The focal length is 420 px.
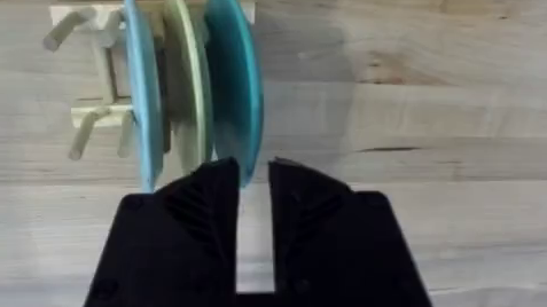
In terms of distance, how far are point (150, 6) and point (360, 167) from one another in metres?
0.216

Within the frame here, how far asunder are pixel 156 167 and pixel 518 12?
11.66 inches

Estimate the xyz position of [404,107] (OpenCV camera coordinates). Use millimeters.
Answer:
(106, -38, 347)

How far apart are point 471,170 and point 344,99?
0.152 m

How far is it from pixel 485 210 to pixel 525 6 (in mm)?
195

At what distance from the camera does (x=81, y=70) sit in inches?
11.04

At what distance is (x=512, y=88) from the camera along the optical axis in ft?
1.180

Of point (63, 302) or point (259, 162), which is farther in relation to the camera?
point (63, 302)

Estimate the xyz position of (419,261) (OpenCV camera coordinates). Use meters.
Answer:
(0.148, 0.110, 0.441)

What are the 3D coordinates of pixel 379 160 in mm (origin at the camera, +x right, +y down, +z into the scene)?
(91, 6, 369)

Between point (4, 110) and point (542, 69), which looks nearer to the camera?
point (4, 110)

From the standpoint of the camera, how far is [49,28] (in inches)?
10.35

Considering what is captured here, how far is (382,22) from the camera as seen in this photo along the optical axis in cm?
30.8

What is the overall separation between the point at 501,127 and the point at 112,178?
1.093ft

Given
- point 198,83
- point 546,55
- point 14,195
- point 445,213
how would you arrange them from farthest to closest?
1. point 445,213
2. point 546,55
3. point 14,195
4. point 198,83

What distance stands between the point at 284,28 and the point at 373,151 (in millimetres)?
135

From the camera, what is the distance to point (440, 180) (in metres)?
0.394

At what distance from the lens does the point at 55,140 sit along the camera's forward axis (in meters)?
0.301

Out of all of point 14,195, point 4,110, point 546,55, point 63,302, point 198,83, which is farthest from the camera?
point 63,302

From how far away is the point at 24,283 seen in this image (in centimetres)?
35.7

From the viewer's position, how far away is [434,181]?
393 millimetres

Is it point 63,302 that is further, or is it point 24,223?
point 63,302

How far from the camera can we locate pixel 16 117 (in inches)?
11.30
